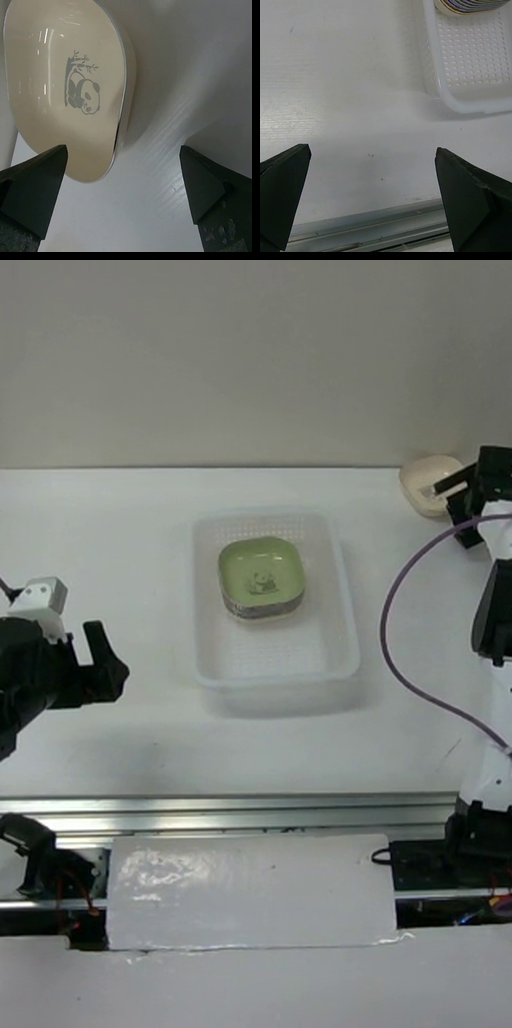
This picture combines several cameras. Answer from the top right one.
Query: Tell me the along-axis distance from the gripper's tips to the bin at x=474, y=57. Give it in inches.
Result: 10.7 in.
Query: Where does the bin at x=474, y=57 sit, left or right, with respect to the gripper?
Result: Right.
